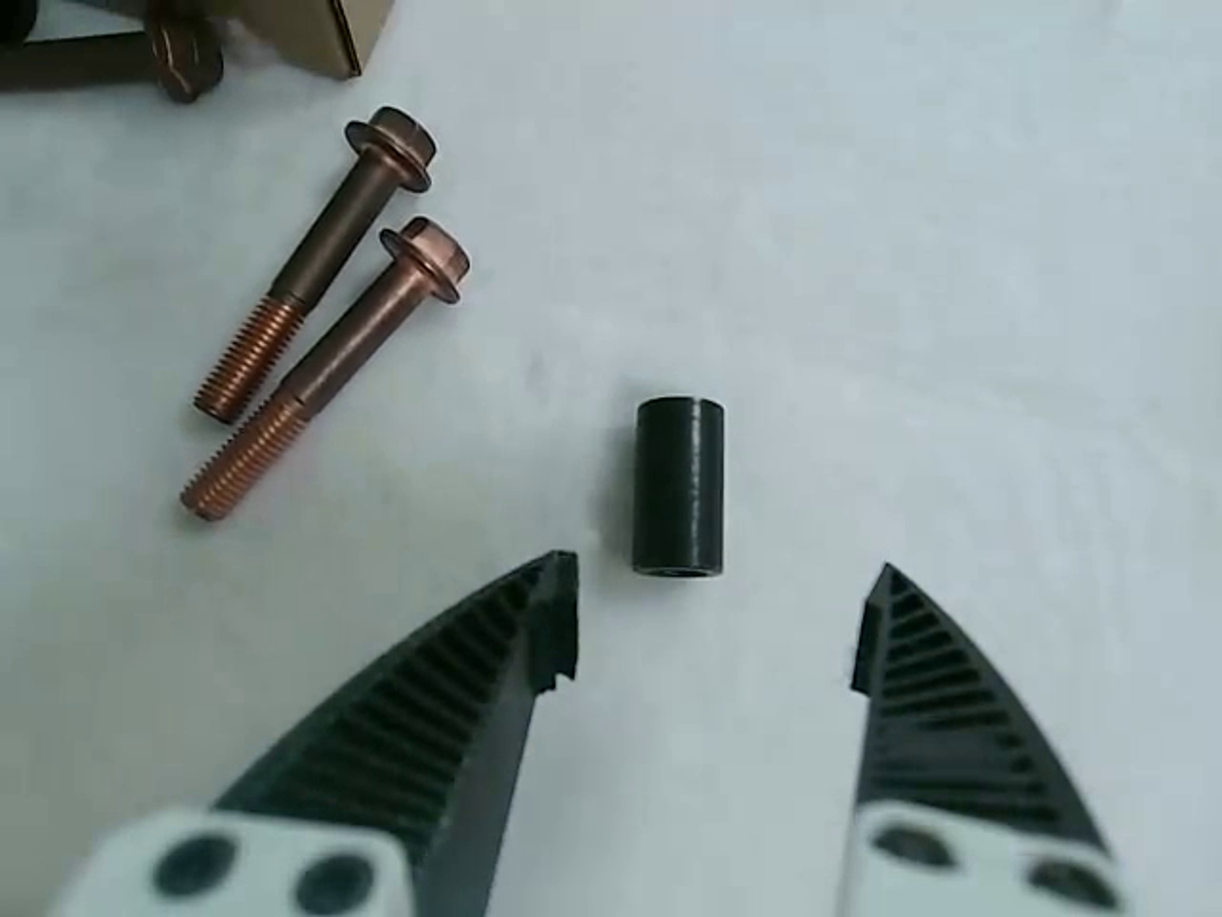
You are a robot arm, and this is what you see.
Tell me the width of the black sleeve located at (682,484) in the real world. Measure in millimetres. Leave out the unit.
17

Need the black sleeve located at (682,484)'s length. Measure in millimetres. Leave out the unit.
35

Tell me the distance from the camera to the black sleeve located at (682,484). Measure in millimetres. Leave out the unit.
165

